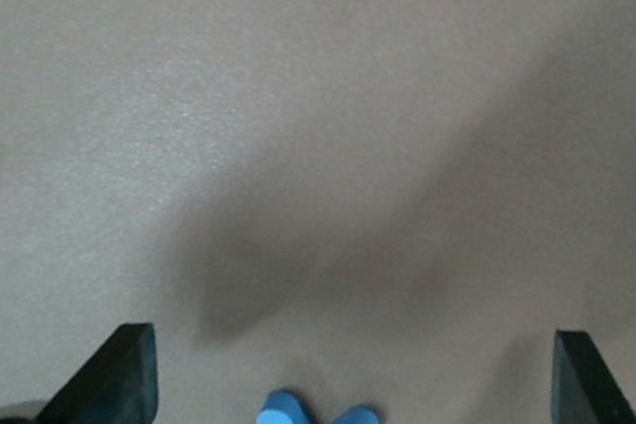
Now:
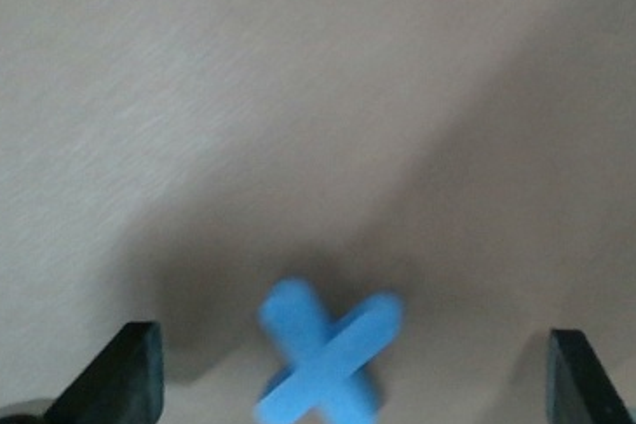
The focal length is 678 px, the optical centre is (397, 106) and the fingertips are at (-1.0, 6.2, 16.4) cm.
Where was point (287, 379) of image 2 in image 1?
out of view
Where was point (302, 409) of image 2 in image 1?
out of view
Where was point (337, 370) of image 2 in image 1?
out of view
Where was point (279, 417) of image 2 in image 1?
out of view
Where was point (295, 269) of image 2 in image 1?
[287, 383]
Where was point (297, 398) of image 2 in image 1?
out of view
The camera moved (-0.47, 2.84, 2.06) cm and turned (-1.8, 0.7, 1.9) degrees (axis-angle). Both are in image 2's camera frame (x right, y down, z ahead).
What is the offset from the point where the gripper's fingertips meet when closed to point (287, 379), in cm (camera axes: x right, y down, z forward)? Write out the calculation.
In image 1: out of view, so can't triangulate
Depth: about 14.5 cm
Right of the camera = (x - centre x) * depth / focal length = (287 - 397) * 14.5 / 678 = -2.4 cm
Down from the camera = (y - centre y) * depth / focal length = (379 - 106) * 14.5 / 678 = 5.8 cm
From the fingertips = (right, down, depth) - fingertips = (-2.4, 5.8, 14.5) - (-1.0, 6.2, 16.4) = (-1.4, -0.4, -1.9) cm
Between the fingers? yes
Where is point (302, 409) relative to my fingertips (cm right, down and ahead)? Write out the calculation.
In image 1: out of view, so can't triangulate
Depth: about 14.6 cm
Right of the camera = (x - centre x) * depth / focal length = (302 - 397) * 14.6 / 678 = -2.0 cm
Down from the camera = (y - centre y) * depth / focal length = (409 - 106) * 14.6 / 678 = 6.5 cm
From the fingertips = (right, down, depth) - fingertips = (-2.0, 6.5, 14.6) - (-1.0, 6.2, 16.4) = (-1.0, 0.3, -1.8) cm
Between the fingers? yes
